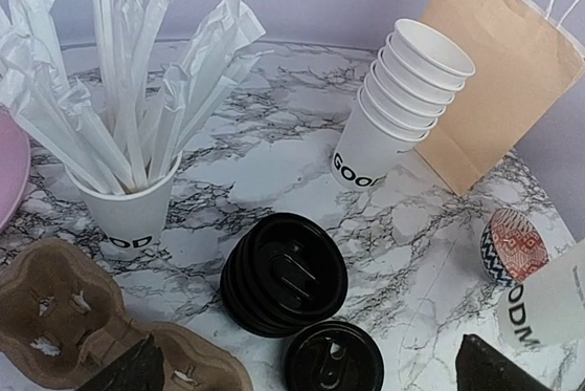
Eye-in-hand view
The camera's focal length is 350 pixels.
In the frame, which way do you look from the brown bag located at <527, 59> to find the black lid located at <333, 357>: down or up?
Down
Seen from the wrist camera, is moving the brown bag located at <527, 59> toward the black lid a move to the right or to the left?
Left
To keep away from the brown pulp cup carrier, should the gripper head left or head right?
Right
